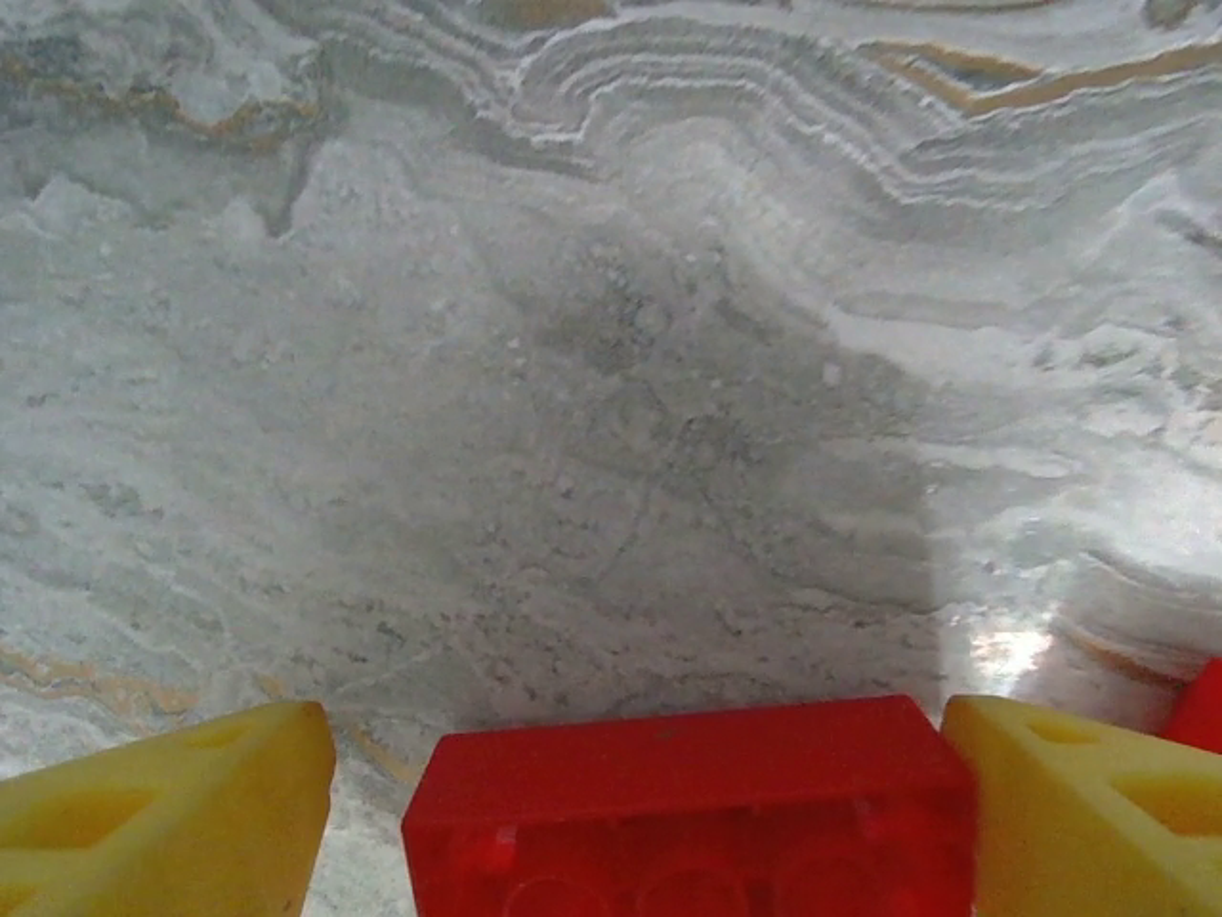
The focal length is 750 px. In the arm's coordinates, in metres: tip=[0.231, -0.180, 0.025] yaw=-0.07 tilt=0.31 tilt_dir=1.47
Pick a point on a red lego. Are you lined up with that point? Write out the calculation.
Red lego: at (697, 812)
Spot straight below the gripper: (630, 741)
Offset right in the picture ≈ 0.007 m
Offset up in the picture ≈ -0.003 m
Picture right, in the arm's axes = (cos(yaw), sin(yaw)) = (cos(-0.07), sin(-0.07)) = (0.998, -0.070)
Picture up, in the arm's axes = (-sin(yaw), cos(yaw)) = (0.070, 0.998)
Move = offset right × picture right + offset up × picture up = 0.007 × (0.998, -0.070) + (-0.003) × (0.070, 0.998) = (0.007, -0.003) m
Target = tip + move = (0.231, -0.180) + (0.007, -0.003) = (0.238, -0.183) m
Distance to move = √(0.007² + (-0.003)²) = 0.008 m
Lined up (within 0.02 m)? 0.008 < 0.02, so yes
